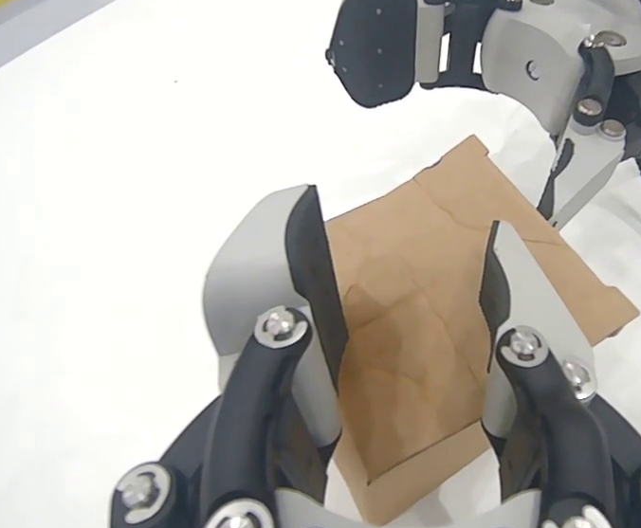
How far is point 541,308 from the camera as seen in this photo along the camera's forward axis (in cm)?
9.2

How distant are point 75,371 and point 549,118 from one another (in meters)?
0.245

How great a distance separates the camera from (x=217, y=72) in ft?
1.178

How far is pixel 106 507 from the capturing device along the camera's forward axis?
0.191 metres

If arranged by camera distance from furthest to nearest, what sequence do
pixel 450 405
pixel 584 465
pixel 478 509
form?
pixel 478 509 > pixel 450 405 > pixel 584 465

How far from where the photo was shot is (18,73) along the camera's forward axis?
367 millimetres

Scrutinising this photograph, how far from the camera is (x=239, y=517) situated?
2.46 inches

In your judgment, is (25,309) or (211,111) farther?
(211,111)

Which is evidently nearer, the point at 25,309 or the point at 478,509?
the point at 478,509

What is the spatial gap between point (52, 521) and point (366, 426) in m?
0.143

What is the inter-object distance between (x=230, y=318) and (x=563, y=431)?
0.063 metres

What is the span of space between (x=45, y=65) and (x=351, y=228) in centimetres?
34.0

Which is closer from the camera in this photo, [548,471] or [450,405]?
[548,471]

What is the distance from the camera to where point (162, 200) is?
0.283 m

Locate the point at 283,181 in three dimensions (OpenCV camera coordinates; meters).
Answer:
(-0.022, -0.051, 0.287)

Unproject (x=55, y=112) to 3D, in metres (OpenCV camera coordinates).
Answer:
(-0.182, -0.105, 0.337)

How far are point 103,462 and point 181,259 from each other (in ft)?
0.330

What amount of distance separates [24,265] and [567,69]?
0.283 metres

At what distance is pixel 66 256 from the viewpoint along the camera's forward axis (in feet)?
0.864

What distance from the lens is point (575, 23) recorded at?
0.170m

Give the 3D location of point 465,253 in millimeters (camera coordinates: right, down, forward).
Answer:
(45, -3, 137)

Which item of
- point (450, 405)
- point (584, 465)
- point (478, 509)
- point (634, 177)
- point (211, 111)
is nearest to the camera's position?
point (584, 465)

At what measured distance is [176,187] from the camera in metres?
0.289
